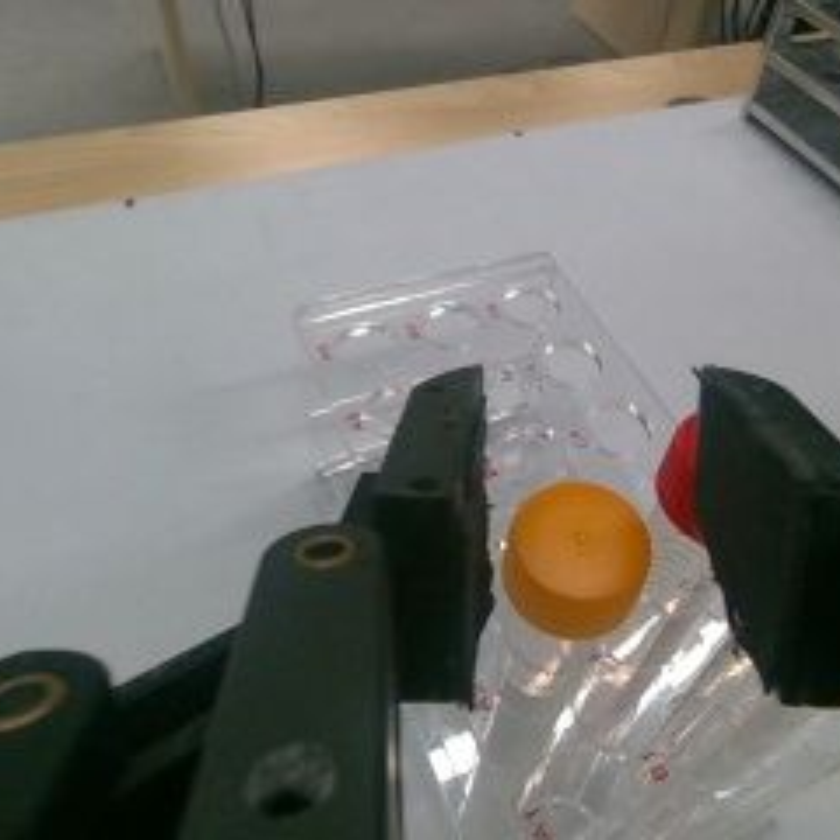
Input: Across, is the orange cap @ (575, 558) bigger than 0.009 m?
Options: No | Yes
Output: Yes
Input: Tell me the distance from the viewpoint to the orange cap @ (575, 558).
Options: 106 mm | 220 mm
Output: 106 mm
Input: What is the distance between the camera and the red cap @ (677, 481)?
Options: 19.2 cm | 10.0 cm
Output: 10.0 cm
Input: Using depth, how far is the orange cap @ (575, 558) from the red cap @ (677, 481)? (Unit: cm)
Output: 1.8 cm.
